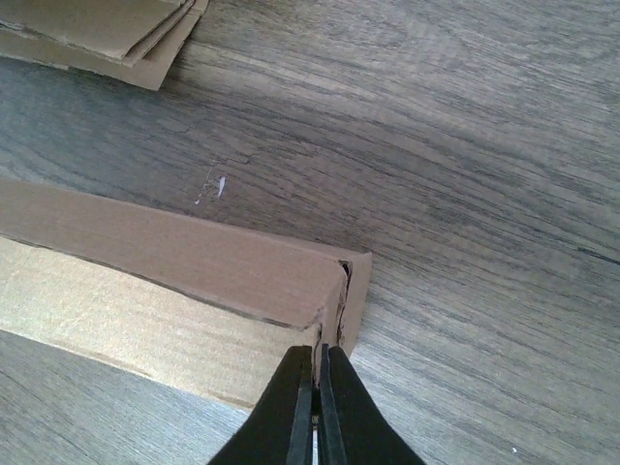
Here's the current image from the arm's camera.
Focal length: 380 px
the cardboard seen at <192, 304> offset from the gripper tips along pointing direction (centimetres) = 3.2
lateral correction for the cardboard seen at <192, 304> = left
